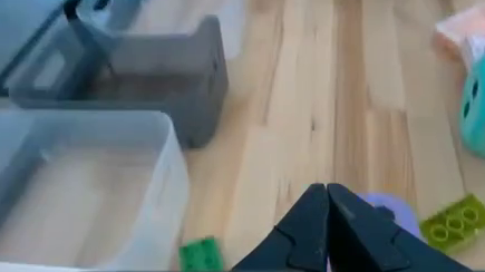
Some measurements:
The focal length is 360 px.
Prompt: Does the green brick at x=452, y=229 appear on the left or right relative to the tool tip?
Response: right

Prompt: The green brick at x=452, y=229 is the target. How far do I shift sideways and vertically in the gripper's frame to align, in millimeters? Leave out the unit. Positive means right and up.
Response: 118, -117

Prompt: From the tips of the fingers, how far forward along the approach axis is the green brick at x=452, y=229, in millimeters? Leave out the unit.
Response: 157

